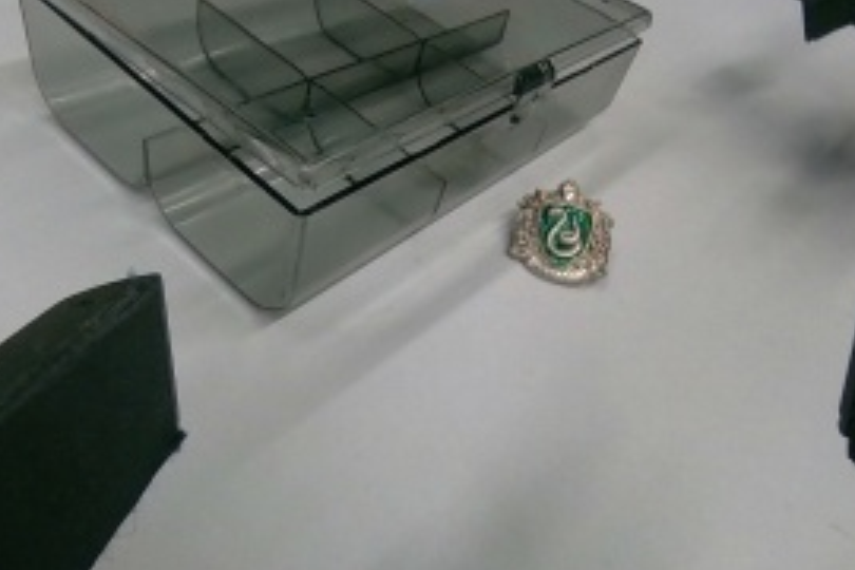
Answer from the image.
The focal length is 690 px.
**Edge to edge, how wide is the metal crest badge, in meters?**
0.033 meters or so.

**From where this photo was taken, how far away is the metal crest badge, in meters?**
0.233 meters, roughly.

